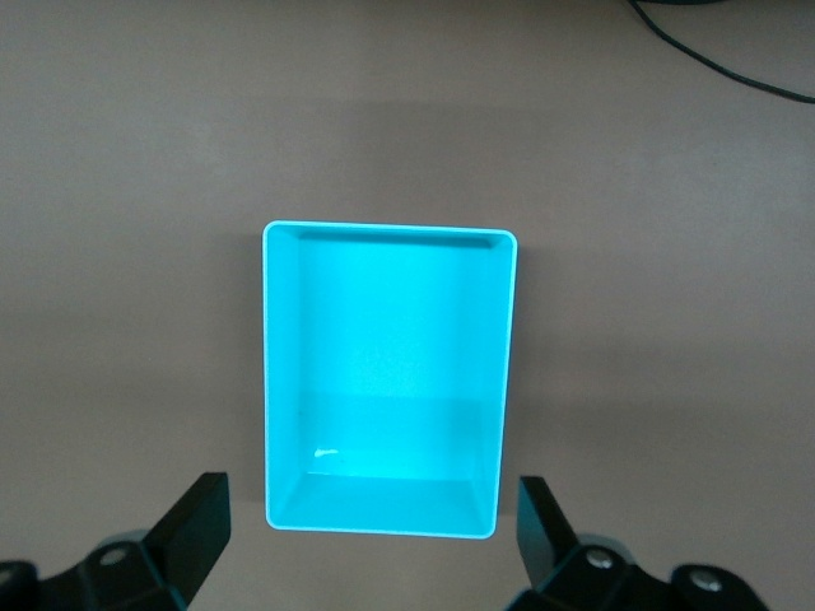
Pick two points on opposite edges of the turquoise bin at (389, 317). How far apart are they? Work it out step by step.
True span ~ 23.4 cm
Edges: (265, 373), (505, 384)
Span in pixels = sqrt((505 - 265)**2 + (384 - 373)**2) = 240 px
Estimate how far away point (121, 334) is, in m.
0.575
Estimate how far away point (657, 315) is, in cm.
55.3
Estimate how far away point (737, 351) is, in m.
0.556
